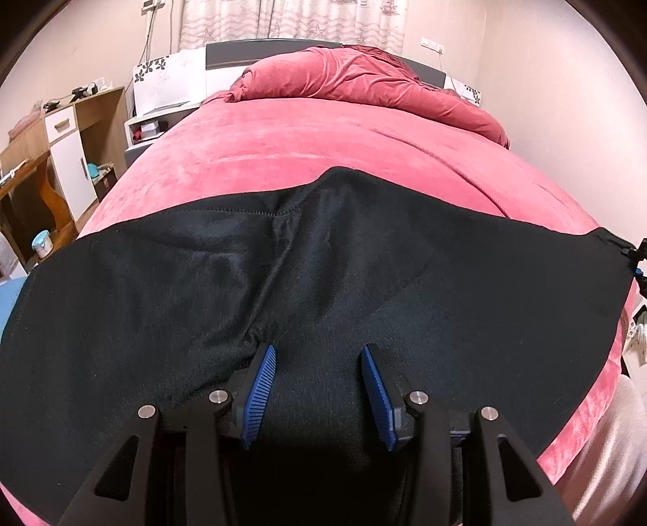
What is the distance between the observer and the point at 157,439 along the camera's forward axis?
0.167 feet

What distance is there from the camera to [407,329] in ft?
0.404

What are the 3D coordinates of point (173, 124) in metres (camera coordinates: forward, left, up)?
(1.221, 0.985, 1.075)

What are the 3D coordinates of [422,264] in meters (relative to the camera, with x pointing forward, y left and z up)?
(0.151, -0.068, 0.011)

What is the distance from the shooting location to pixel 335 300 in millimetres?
129

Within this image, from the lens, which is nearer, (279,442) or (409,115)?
(279,442)

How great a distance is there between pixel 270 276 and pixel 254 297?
0.016 m

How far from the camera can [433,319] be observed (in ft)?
0.419

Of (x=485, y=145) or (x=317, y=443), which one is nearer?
(x=317, y=443)

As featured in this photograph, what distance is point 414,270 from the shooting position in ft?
0.486

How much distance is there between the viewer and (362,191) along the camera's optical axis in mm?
174

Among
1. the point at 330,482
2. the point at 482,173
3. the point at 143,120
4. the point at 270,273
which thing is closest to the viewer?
the point at 330,482

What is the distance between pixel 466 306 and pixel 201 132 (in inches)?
21.37

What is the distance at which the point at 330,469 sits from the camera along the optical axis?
8.0 cm

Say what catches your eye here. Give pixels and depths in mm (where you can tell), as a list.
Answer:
- desk (41, 161)
- pants (324, 275): 137 mm
- bed (307, 154): 300 mm
- duvet (364, 85): 842 mm

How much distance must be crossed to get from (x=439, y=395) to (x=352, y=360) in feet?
0.154

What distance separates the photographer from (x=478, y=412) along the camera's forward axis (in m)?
0.063

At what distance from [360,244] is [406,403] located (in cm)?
10.2
